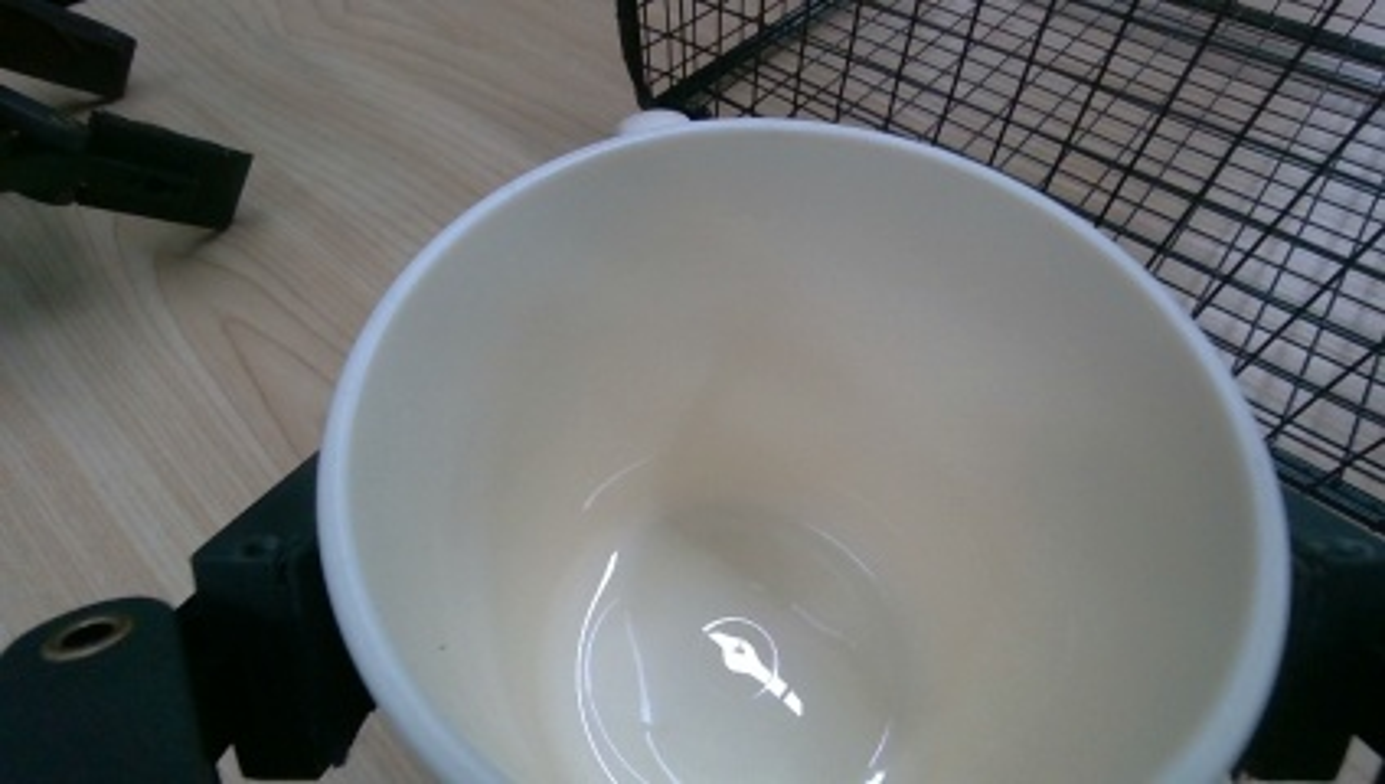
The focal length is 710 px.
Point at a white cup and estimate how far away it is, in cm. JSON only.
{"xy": [801, 475], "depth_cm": 12.2}
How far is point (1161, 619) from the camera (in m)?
0.068
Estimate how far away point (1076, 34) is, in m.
0.269
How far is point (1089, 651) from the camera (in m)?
0.076
